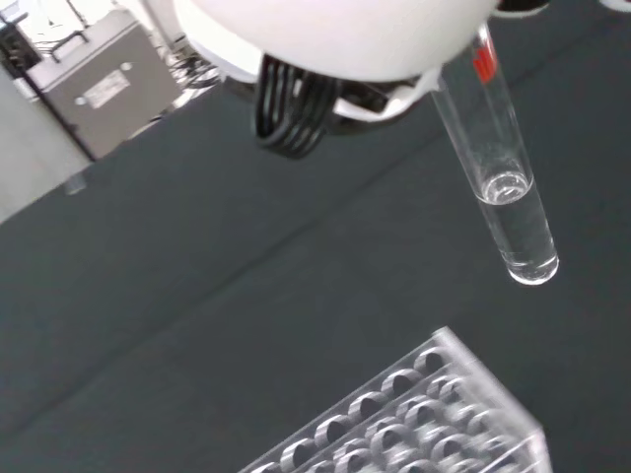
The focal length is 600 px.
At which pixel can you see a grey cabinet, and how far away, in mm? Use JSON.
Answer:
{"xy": [95, 84], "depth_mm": 2070}

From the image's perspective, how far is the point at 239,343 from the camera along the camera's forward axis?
50.3cm

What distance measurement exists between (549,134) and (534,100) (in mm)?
52

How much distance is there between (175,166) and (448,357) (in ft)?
1.50

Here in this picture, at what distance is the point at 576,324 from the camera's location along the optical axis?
0.41 meters

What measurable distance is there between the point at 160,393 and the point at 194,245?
160mm

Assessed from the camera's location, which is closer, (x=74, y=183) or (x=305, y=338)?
(x=305, y=338)

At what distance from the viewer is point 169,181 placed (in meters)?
0.69

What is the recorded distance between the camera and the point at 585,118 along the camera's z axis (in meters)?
0.53

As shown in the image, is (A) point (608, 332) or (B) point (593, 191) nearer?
(A) point (608, 332)

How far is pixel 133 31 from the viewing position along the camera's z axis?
2112mm

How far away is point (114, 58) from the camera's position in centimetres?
209.2

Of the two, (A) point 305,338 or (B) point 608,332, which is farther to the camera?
(A) point 305,338

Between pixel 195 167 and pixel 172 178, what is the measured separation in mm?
31

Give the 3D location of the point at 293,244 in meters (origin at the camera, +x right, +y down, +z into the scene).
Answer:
(-0.023, 0.007, 0.557)

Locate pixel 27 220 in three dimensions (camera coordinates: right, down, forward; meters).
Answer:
(-0.356, -0.021, 0.743)

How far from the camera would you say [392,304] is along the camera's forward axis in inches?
18.69

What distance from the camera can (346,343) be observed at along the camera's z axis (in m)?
0.47

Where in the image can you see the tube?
(503, 182)
